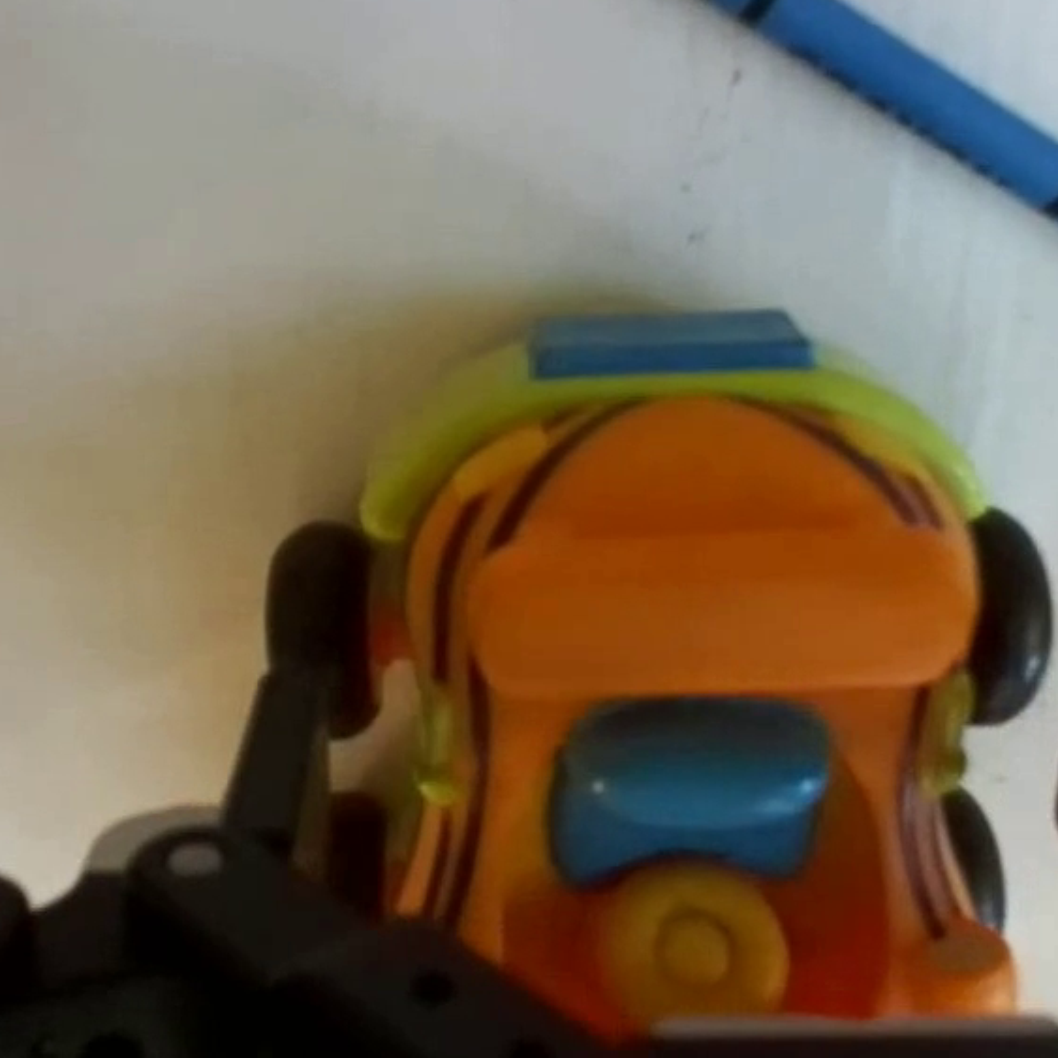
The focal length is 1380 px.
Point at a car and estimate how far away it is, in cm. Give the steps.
Pixel: (720, 609)
Edges: (415, 685), (971, 656)
Size in the image = sqrt((971 - 415)^2 + (685 - 656)^2) = 557 px
Real size ≈ 6.0 cm
Depth = focal length * real size / size in the image = 1380 * 6.0 / 557 = 14.9 cm
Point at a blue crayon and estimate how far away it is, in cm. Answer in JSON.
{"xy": [889, 74], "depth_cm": 16.2}
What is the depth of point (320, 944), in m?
0.098
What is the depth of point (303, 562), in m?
0.174
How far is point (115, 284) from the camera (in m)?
0.177
